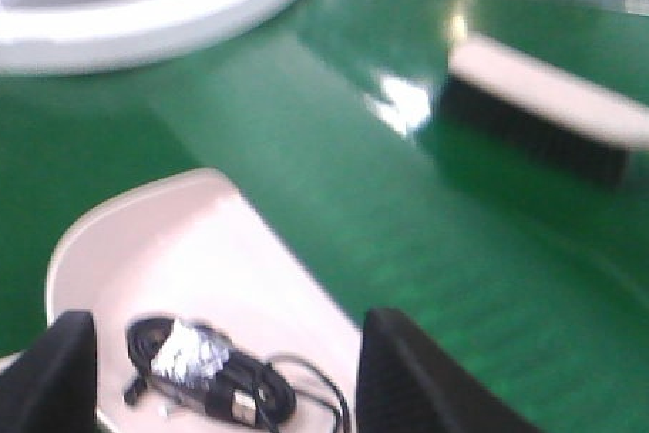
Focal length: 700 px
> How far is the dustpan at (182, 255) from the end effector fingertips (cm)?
My estimate: 34.4 cm.
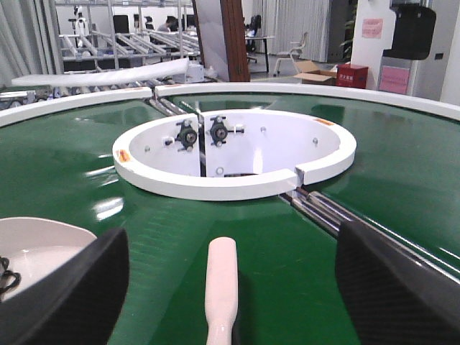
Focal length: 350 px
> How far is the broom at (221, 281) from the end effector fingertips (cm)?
My estimate: 32.2 cm.
